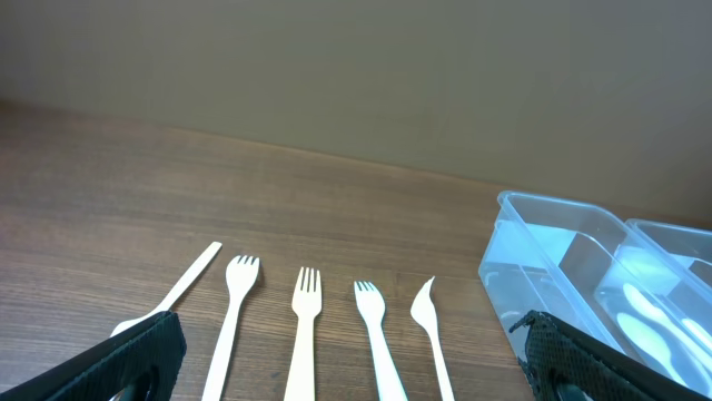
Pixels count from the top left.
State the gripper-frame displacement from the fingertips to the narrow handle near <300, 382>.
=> 39 mm to the left, 158 mm down and 104 mm forward.
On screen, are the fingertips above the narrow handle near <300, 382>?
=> Yes.
